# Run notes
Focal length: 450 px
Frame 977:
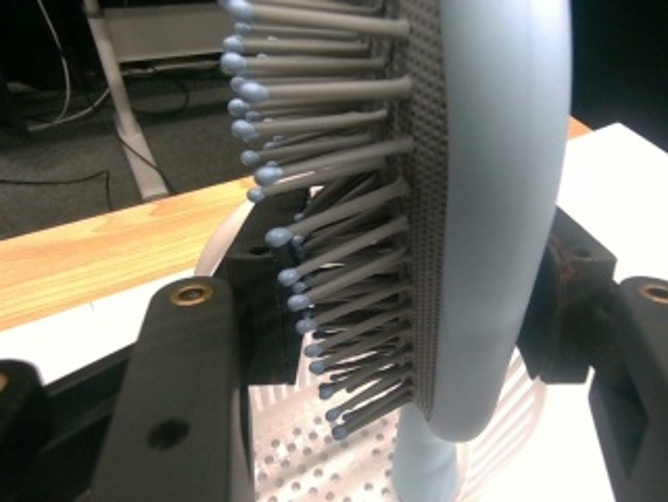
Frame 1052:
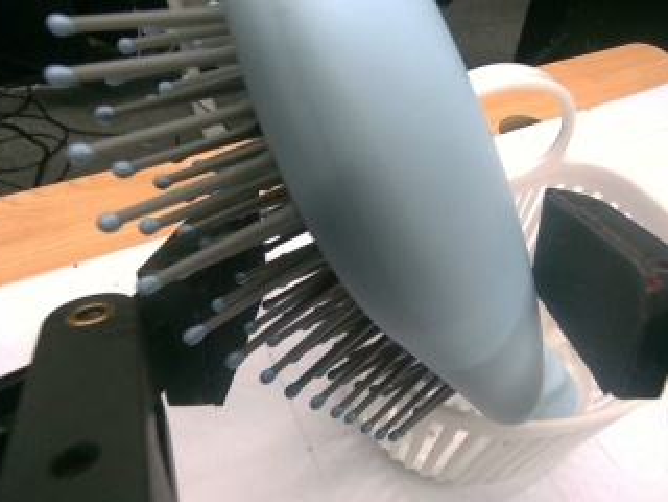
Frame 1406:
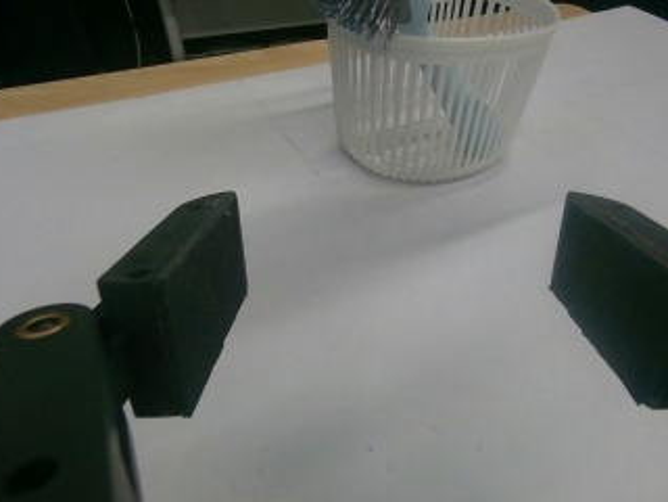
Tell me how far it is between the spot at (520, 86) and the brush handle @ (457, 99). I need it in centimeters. 4.5
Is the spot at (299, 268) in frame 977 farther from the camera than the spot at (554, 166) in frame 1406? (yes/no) No.
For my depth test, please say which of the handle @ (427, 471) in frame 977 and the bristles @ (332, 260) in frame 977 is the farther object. handle
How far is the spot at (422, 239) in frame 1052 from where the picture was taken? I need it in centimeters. 7.5
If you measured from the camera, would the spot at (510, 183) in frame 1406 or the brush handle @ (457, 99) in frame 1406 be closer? brush handle @ (457, 99) in frame 1406
